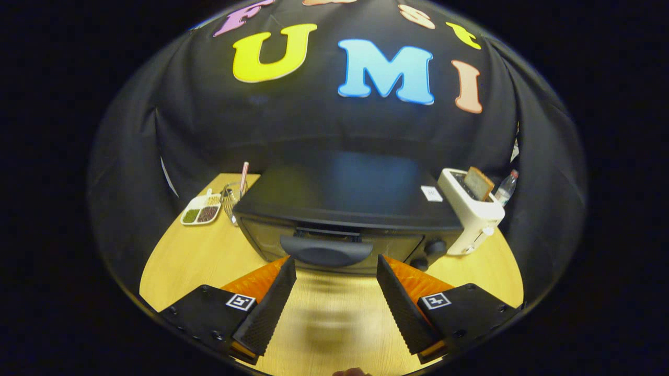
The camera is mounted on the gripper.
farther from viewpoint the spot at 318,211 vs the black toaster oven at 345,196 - the black toaster oven at 345,196
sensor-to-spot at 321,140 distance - 577mm
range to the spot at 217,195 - 418mm
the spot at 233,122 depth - 490mm
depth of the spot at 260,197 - 208mm
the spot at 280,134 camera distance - 549mm
